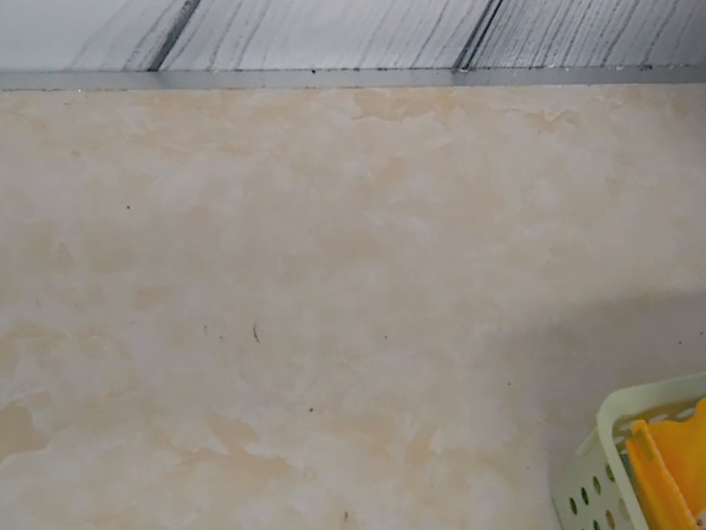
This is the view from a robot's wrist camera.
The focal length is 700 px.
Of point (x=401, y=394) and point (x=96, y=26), point (x=401, y=394) is lower.
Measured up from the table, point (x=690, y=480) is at 10.0 centimeters.
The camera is 34.9 centimeters above the table.
